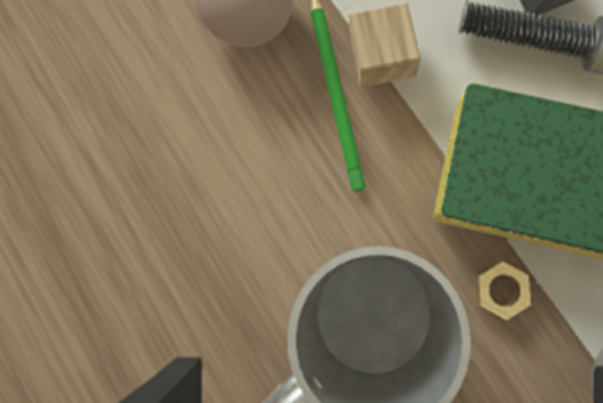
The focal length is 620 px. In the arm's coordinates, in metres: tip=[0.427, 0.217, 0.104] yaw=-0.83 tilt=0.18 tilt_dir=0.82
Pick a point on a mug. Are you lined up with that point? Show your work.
Mug: pixel (371, 347)
Where the gripper would land: (377, 320)
Gap right in the picture ≈ -0.003 m
Gap up in the picture ≈ -0.014 m
Picture right, in the arm's axes = (cos(yaw), sin(yaw)) = (cos(-0.83), sin(-0.83)) = (0.675, -0.738)
Picture up, in the arm's axes = (-sin(yaw), cos(yaw)) = (0.738, 0.675)
Move = gap right × picture right + gap up × picture up = -0.003 × (0.675, -0.738) + (-0.014) × (0.738, 0.675) = (-0.012, -0.007) m
Target = tip + move = (0.427, 0.217) + (-0.012, -0.007) = (0.415, 0.210) m
Distance to move = √((-0.012)² + (-0.007)²) = 0.014 m
Lined up (within 0.02 m)? 0.014 < 0.02, so yes
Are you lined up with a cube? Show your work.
Cube: pixel (383, 44)
Where the gripper would land: (377, 320)
Gap right in the picture ≈ 0.001 m
Gap up in the picture ≈ 0.144 m
Picture right, in the arm's axes = (cos(yaw), sin(yaw)) = (cos(-0.83), sin(-0.83)) = (0.675, -0.738)
Picture up, in the arm's axes = (-sin(yaw), cos(yaw)) = (0.738, 0.675)
Move = gap right × picture right + gap up × picture up = 0.001 × (0.675, -0.738) + 0.144 × (0.738, 0.675) = (0.107, 0.096) m
Target = tip + move = (0.427, 0.217) + (0.107, 0.096) = (0.534, 0.313) m
Distance to move = √(0.107² + 0.096²) = 0.144 m
Lined up (within 0.02 m)? 0.144 ≥ 0.02, so no
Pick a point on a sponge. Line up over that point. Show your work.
Sponge: pixel (558, 175)
Where the gripper would land: (377, 320)
Gap right in the picture ≈ 0.088 m
Gap up in the picture ≈ 0.074 m
Picture right, in the arm's axes = (cos(yaw), sin(yaw)) = (cos(-0.83), sin(-0.83)) = (0.675, -0.738)
Picture up, in the arm's axes = (-sin(yaw), cos(yaw)) = (0.738, 0.675)
Move = gap right × picture right + gap up × picture up = 0.088 × (0.675, -0.738) + 0.074 × (0.738, 0.675) = (0.114, -0.015) m
Target = tip + move = (0.427, 0.217) + (0.114, -0.015) = (0.541, 0.202) m
Distance to move = √(0.114² + (-0.015)²) = 0.115 m
Lined up before the move (within 0.02 m)? 0.115 ≥ 0.02, so no
